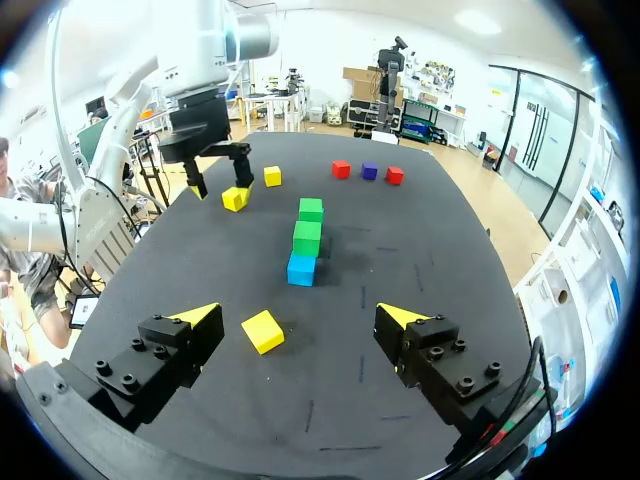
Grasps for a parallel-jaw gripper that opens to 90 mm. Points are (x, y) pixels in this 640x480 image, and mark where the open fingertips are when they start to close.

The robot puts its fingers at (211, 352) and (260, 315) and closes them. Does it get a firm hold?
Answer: No

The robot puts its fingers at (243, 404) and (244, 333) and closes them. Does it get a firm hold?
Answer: No

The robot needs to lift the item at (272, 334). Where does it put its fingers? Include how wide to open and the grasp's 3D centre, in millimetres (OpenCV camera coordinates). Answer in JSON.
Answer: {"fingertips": [[244, 348], [286, 324]], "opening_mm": 52, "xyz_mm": [-42, 108, 197]}

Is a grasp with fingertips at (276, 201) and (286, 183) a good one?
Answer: No

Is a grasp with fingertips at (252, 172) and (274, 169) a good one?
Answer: No

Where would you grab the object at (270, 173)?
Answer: [[260, 181], [284, 178]]

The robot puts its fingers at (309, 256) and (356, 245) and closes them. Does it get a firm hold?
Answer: No

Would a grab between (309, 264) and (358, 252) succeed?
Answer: No

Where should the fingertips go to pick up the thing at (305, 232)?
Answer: [[283, 251], [327, 258]]

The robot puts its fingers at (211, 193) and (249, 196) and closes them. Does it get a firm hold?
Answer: No

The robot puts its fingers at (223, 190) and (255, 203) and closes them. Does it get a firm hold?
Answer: Yes

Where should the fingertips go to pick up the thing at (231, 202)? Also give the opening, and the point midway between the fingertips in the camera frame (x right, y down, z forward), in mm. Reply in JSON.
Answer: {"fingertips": [[221, 192], [253, 204]], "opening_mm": 79, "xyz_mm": [-120, -60, 346]}

